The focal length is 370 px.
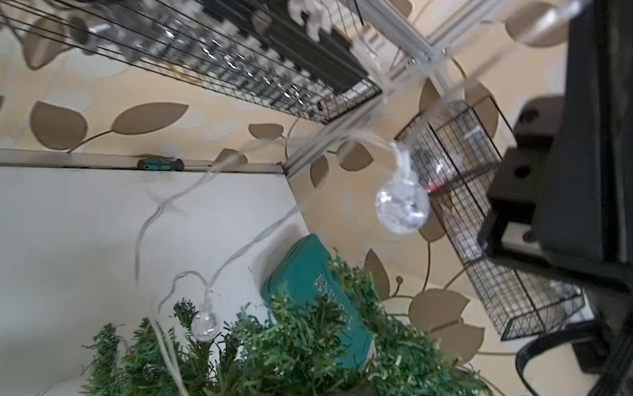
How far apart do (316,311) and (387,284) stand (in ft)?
2.08

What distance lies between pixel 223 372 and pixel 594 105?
237 millimetres

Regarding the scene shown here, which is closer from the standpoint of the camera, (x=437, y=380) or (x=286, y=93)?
(x=437, y=380)

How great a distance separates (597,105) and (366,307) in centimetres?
13.7

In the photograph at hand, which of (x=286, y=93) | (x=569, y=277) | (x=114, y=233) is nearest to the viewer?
(x=569, y=277)

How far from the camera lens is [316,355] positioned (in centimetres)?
21.8

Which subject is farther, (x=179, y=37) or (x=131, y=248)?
(x=131, y=248)

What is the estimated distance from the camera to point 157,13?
0.796 feet

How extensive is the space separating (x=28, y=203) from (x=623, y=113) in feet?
1.87

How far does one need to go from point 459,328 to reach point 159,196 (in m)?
0.63

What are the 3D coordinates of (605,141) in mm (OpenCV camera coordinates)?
(83, -15, 109)

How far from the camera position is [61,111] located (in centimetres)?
46.5

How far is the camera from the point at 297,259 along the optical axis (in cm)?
71.1

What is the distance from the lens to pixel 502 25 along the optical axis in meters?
0.70

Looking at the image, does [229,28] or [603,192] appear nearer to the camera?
[603,192]

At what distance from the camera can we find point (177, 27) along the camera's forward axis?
255 millimetres

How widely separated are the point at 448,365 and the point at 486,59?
2.140 ft

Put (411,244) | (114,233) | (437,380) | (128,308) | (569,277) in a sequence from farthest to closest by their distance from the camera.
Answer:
(411,244), (114,233), (128,308), (437,380), (569,277)

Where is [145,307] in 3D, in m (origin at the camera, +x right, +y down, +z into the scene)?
(-0.239, 0.143, 0.500)

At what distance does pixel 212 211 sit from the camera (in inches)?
26.65

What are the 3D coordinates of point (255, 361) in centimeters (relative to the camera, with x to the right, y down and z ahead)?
(-3.6, 9.0, 21.3)

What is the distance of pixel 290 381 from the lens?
0.693ft

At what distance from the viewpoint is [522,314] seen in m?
0.64
